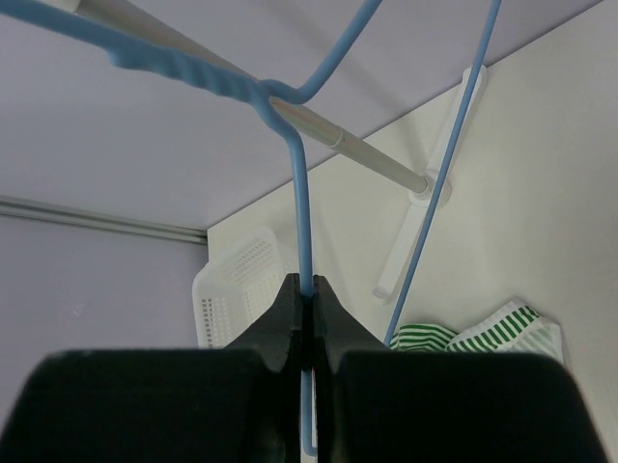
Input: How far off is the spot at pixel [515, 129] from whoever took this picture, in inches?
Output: 19.8 in.
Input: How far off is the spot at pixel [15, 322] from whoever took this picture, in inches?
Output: 25.8 in.
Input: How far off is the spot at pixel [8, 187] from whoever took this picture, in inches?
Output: 25.6 in.
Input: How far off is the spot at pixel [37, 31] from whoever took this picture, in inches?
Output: 15.3 in.
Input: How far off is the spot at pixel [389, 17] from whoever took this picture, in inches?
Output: 17.2 in.
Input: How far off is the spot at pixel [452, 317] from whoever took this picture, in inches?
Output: 20.6 in.
